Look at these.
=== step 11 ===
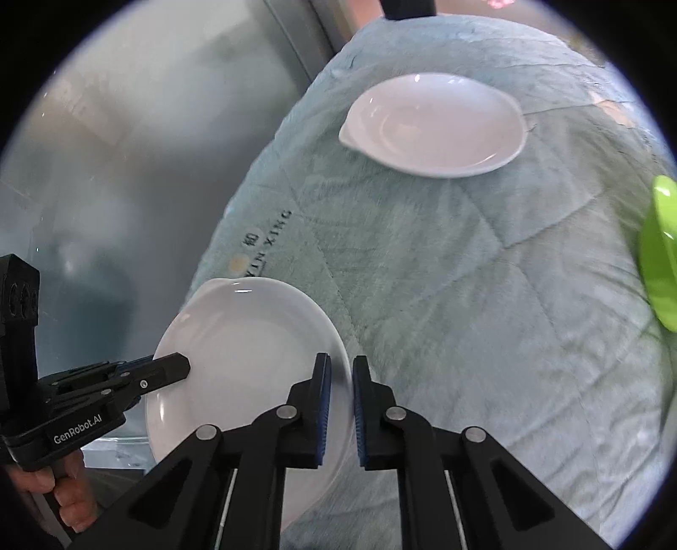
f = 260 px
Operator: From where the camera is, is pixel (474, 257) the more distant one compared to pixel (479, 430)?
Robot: yep
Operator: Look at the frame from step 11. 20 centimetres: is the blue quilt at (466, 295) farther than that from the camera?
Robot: nope
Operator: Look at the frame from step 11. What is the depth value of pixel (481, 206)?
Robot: 15 centimetres
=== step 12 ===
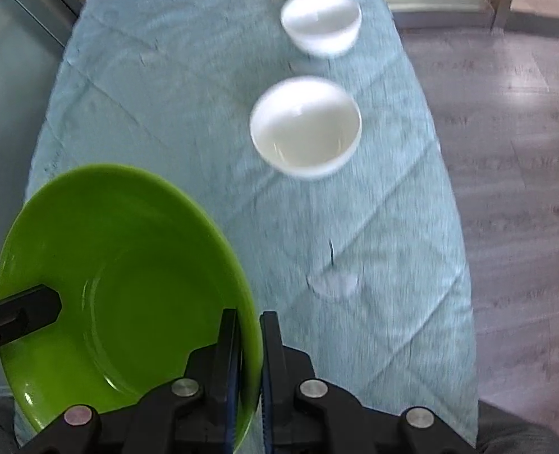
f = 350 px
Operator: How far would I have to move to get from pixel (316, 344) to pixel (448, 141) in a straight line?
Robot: 74 centimetres
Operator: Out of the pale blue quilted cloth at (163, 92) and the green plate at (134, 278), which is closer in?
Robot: the green plate
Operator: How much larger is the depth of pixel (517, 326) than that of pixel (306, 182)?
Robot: 31 centimetres
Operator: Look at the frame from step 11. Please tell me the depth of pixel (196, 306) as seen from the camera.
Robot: 15 centimetres
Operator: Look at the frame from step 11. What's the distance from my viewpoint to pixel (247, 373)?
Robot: 14 centimetres
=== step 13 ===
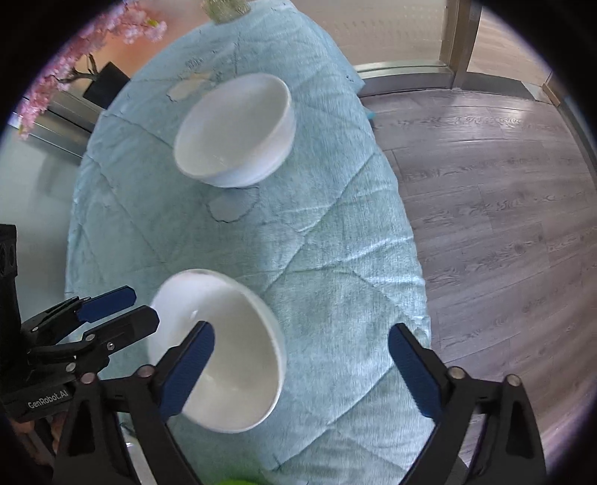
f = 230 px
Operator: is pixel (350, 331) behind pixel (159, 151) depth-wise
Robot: nope
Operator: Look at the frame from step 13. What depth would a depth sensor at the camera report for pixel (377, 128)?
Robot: 64 centimetres
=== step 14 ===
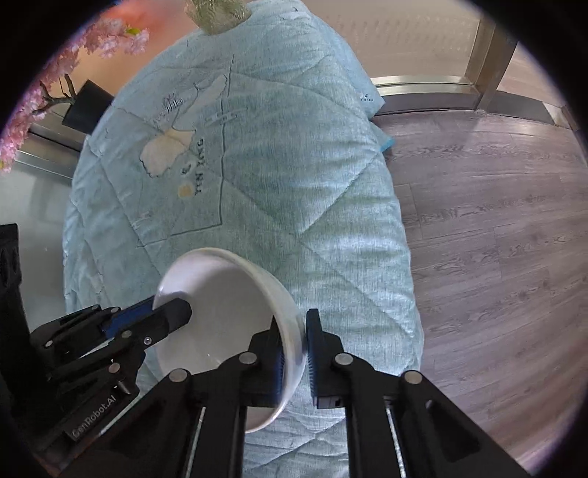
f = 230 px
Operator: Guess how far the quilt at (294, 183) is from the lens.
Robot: 15 centimetres
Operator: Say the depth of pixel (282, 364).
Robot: 8 centimetres
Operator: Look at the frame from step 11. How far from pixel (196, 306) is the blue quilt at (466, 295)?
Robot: 17 centimetres
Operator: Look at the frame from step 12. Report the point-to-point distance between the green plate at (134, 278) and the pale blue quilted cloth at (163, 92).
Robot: 37 centimetres
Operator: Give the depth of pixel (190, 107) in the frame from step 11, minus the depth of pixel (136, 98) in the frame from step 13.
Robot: 12 centimetres
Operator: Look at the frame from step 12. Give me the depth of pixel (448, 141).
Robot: 81 centimetres
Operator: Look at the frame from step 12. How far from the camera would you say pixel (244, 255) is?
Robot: 34 centimetres
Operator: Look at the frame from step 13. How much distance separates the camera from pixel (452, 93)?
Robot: 58 centimetres
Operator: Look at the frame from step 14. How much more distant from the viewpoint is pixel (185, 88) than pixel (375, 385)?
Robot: 15 centimetres
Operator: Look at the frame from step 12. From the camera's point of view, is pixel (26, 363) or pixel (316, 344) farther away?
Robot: pixel (316, 344)
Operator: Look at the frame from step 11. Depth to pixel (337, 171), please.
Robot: 19 centimetres
